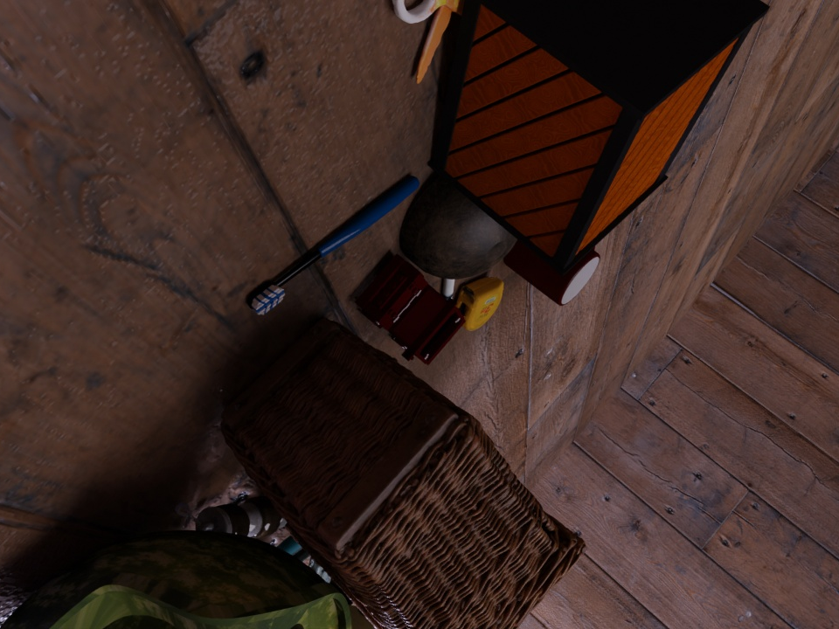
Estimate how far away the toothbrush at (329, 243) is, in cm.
58.9
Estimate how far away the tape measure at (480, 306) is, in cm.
90.0
